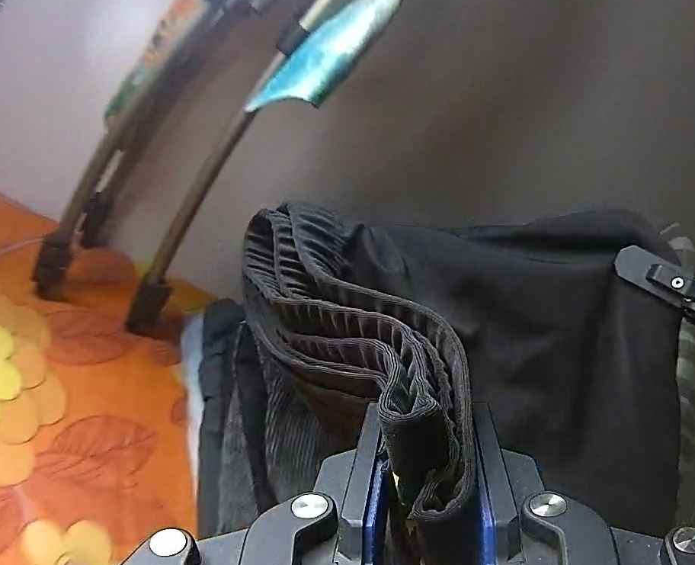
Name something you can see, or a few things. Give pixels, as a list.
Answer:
- ribbed elastic waistband (362, 322)
- black pants (514, 322)

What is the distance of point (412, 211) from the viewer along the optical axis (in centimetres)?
45.3

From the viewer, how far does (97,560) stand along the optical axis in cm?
19.5

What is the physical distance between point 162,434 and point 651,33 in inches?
22.53

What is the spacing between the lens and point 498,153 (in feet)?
1.41

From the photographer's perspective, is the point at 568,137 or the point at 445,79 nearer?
the point at 445,79

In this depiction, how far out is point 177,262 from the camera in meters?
0.42

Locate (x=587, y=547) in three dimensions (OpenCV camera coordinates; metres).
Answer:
(0.037, 0.043, 0.058)

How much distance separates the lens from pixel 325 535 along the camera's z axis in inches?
2.94

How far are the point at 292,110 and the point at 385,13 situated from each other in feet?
0.48

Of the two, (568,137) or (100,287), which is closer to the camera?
(100,287)

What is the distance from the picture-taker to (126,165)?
1.119 ft

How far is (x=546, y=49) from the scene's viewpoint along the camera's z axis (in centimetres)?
36.9

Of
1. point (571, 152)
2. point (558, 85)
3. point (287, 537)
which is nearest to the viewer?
point (287, 537)

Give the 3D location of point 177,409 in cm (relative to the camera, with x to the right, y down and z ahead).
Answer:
(-12.7, 9.0, 32.0)

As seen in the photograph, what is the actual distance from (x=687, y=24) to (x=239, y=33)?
45.4 centimetres

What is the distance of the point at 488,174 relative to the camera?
0.44 metres

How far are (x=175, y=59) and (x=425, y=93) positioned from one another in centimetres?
22.0
